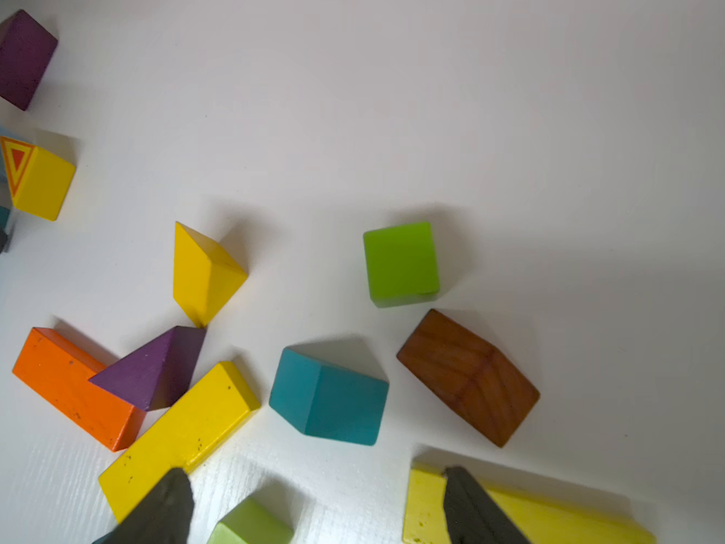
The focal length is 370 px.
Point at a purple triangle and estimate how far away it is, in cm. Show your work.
Location: (148, 378)
Edges: (142, 346), (174, 401)
Size in pixels = sqrt((174 - 142)^2 + (401 - 346)^2) = 64 px
True size: about 3.3 cm
Depth = focal length * true size / size in pixels = 370 * 3.3 / 64 = 19.1 cm
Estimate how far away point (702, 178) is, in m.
0.166
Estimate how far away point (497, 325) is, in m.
0.175
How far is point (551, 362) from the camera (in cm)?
16.7
